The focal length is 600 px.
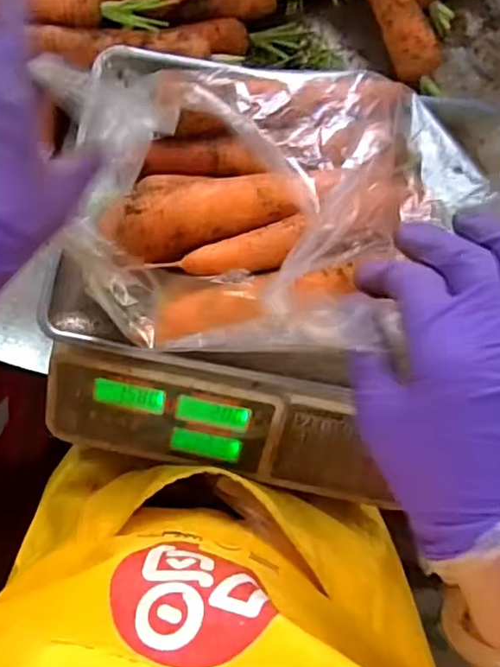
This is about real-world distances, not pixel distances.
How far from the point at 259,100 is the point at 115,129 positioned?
13.3 cm

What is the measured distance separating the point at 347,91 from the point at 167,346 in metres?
0.22

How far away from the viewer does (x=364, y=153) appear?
0.38 meters

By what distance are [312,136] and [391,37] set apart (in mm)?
219

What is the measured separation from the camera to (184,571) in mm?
317

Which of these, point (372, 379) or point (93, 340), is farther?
point (93, 340)

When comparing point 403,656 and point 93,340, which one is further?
point 93,340

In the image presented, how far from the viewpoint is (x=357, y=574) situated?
0.45 meters

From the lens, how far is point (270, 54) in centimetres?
58.6

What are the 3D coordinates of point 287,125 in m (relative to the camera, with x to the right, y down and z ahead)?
(0.024, -0.147, 0.431)

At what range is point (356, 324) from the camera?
0.30 m

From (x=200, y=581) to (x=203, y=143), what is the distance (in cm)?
29.9

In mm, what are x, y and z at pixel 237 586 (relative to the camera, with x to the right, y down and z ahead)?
(-9, 126, 303)

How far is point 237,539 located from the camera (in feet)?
1.37

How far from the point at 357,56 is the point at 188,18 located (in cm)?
17.0

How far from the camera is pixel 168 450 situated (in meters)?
0.52

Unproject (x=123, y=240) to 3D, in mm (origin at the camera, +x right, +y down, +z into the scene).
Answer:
(-84, -61, 384)

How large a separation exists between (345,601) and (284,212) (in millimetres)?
262

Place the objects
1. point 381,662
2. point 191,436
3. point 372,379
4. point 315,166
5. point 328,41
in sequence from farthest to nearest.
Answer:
point 328,41 > point 191,436 > point 315,166 > point 381,662 > point 372,379

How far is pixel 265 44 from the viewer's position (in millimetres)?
583

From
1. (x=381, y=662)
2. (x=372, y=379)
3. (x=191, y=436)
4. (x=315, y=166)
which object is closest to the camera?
(x=372, y=379)

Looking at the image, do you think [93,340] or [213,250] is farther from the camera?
[93,340]

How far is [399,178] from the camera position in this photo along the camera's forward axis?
40.7 cm
